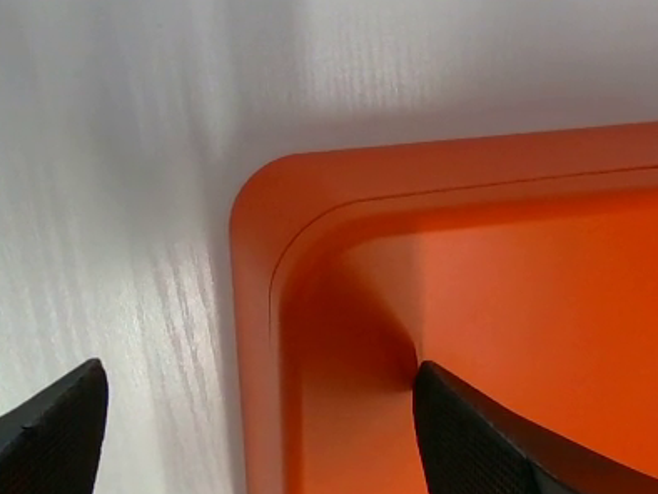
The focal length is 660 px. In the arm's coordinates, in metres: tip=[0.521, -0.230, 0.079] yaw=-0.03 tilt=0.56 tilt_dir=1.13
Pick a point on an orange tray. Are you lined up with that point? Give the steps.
Orange tray: pixel (608, 277)
Going straight down, the gripper lands at: (252, 367)
Error right in the picture ≈ 0.081 m
Error up in the picture ≈ 0.020 m
Picture right, in the arm's axes = (cos(yaw), sin(yaw)) = (cos(-0.03), sin(-0.03)) = (1.000, -0.030)
Picture up, in the arm's axes = (-sin(yaw), cos(yaw)) = (0.030, 1.000)
Move = error right · picture right + error up · picture up = 0.081 · (1.000, -0.030) + 0.020 · (0.030, 1.000) = (0.082, 0.018) m
Target = tip + move = (0.521, -0.230) + (0.082, 0.018) = (0.603, -0.212) m
Distance to move = √(0.082² + 0.018²) = 0.084 m
Lined up (within 0.02 m)? 0.084 ≥ 0.02, so no
